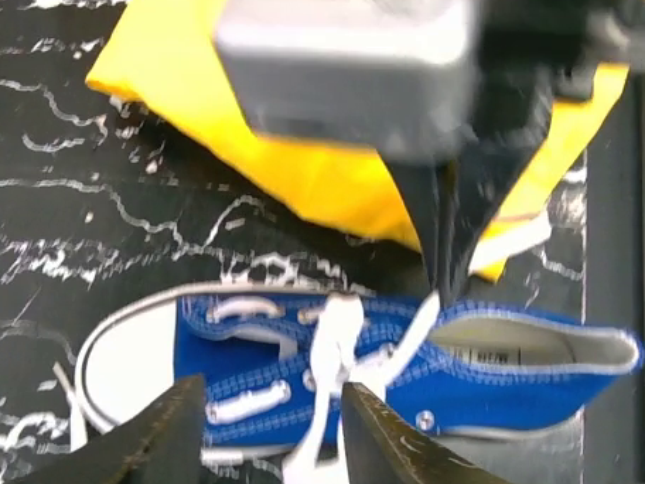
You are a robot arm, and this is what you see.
If we only count the gripper's forward direction, how far is the yellow cloth near (159, 62) from the fingertips? Roughly is fine.

Roughly 23 centimeters.

Is the yellow cloth near (159, 62) located at the right of the gripper, in this picture?

No.

